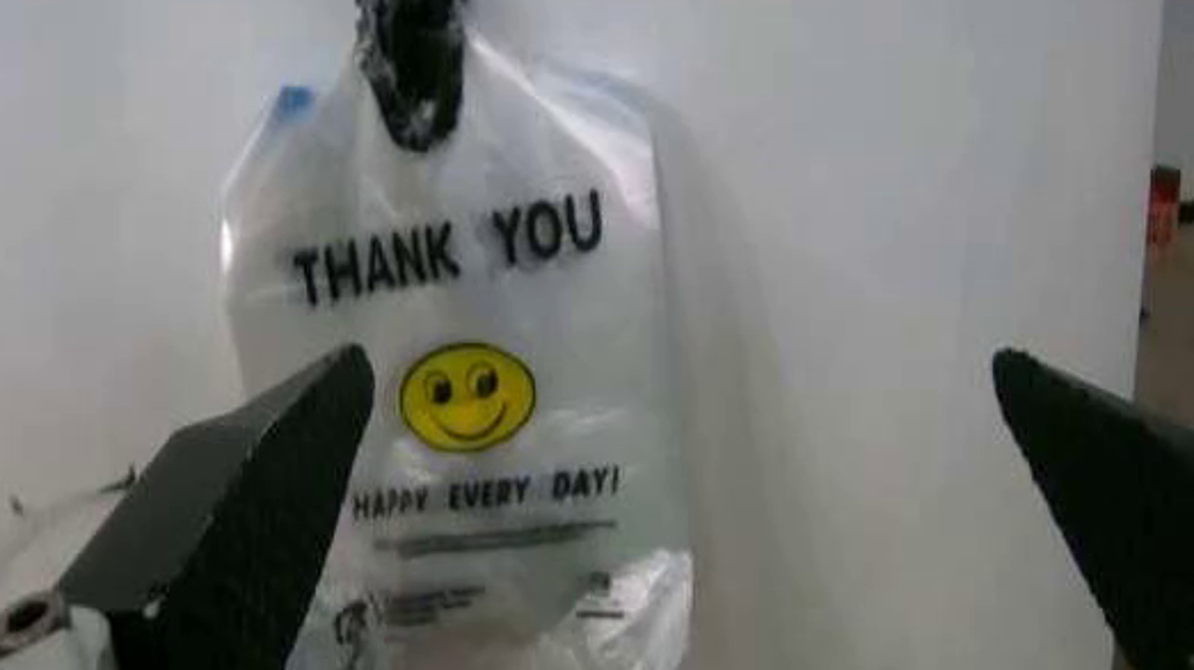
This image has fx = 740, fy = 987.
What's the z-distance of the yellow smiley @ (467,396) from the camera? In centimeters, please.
55 cm
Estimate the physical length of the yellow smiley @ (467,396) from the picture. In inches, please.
4 in
